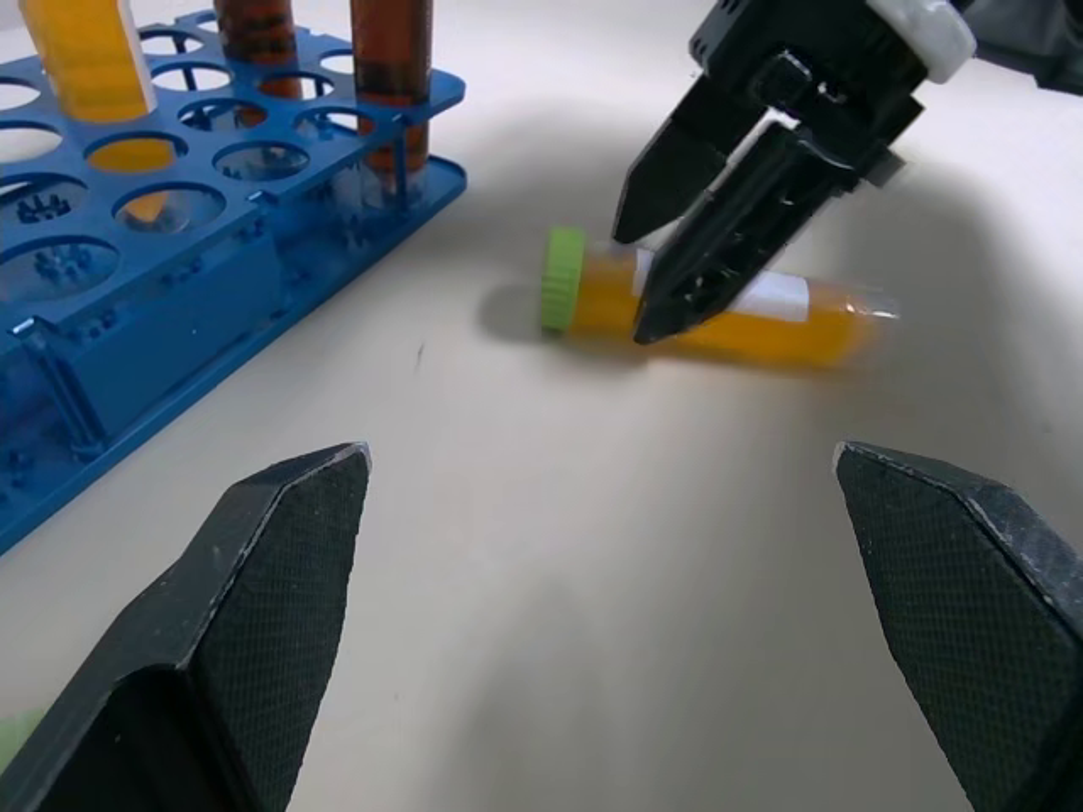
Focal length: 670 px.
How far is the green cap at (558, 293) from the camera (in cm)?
21.2
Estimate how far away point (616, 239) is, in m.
0.261
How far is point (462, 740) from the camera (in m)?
0.134
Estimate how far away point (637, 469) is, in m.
0.188
